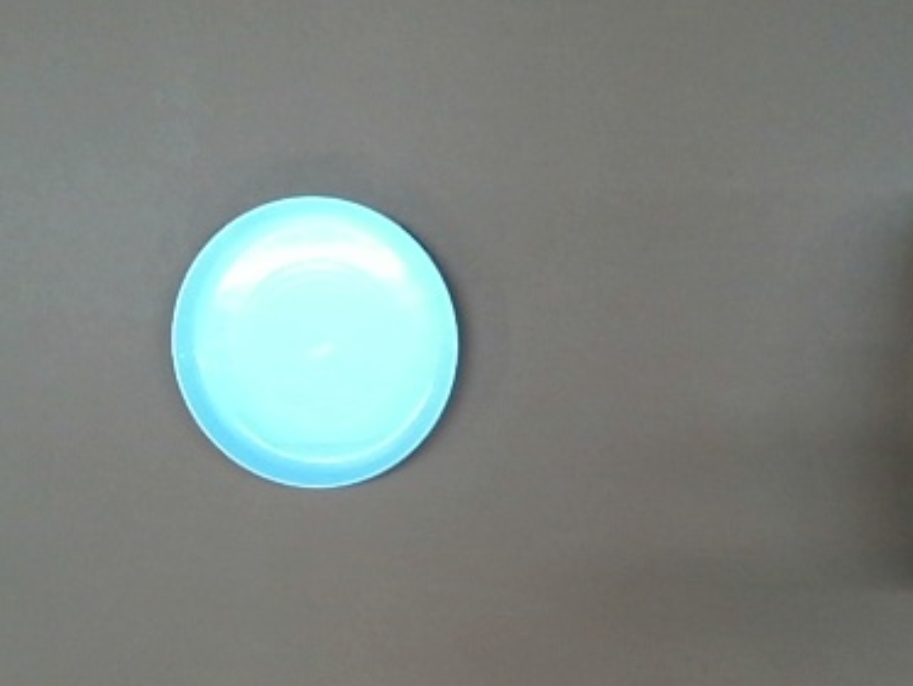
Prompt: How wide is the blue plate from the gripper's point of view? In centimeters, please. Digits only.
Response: 18.4

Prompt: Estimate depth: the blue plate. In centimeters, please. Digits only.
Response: 61.8

